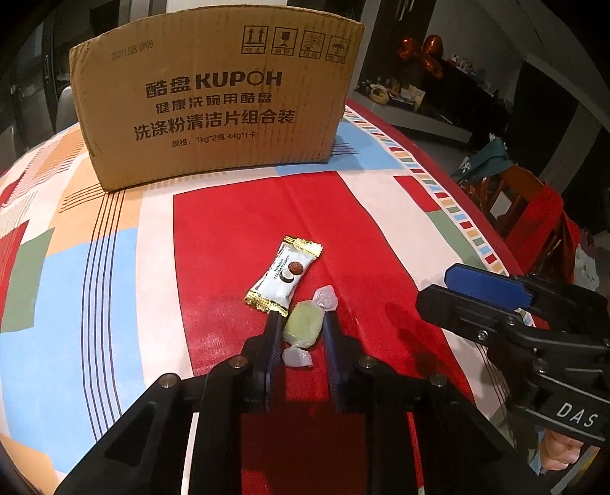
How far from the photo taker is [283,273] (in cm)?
13.6

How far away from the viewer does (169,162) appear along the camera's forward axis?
0.551ft

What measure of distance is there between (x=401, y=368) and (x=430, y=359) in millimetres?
25

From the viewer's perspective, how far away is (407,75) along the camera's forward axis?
1.729 metres

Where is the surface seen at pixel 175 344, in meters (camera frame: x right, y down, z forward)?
(-0.070, 0.047, 0.110)

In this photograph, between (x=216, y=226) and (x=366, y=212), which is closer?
(x=216, y=226)

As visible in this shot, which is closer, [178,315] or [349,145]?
[178,315]

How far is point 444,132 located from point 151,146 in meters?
3.168

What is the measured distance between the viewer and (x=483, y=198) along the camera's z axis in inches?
14.65

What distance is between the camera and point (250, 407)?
2.61 inches

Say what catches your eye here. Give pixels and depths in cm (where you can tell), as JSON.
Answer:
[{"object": "table", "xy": [95, 248]}, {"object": "large cardboard box", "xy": [214, 95], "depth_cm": 13.4}, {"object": "green wrapped candy", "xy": [302, 329], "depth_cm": 11.9}]

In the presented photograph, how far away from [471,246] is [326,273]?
0.567 ft

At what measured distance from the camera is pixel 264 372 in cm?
7.5

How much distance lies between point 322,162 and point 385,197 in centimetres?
7.4

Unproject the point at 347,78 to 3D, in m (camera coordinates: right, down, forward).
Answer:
(0.038, -0.151, 0.150)

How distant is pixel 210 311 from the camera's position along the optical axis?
12.6cm

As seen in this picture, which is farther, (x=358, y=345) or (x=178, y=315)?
(x=178, y=315)

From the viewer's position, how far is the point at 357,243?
0.571 feet
